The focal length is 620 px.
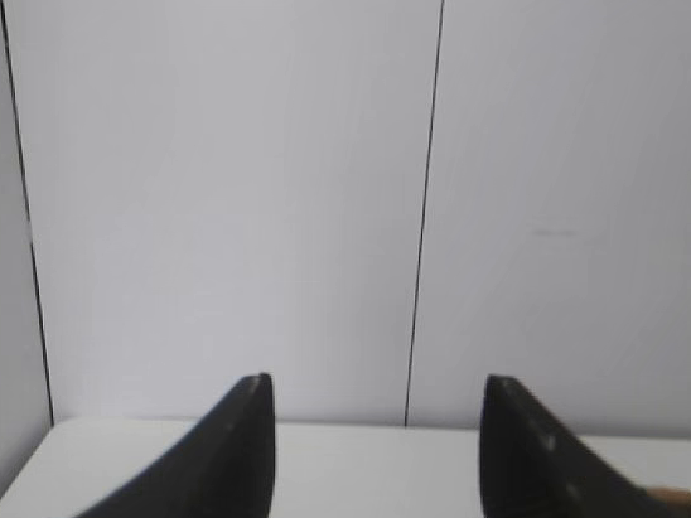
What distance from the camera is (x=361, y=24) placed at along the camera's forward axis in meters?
0.60

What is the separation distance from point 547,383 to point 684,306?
17.3cm

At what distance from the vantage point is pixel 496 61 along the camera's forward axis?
2.009 feet

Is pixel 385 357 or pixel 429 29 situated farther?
pixel 385 357

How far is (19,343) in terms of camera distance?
25.98 inches

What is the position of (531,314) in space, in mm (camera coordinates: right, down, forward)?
(210, 63, 697)

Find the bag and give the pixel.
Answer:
(673,494)

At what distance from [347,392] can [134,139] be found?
36.5cm

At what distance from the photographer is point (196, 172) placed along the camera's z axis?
2.139ft

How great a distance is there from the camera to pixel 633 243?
26.33 inches

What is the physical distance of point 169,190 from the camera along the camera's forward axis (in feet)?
2.16

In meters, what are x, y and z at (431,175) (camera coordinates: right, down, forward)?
(0.091, -0.088, 0.650)

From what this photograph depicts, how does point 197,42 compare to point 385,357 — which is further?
point 385,357

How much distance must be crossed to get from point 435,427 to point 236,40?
0.49 m

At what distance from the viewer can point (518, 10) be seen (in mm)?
598

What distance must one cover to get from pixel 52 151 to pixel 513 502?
656 millimetres

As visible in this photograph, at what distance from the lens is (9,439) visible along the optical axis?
2.119ft

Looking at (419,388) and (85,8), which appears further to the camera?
(419,388)
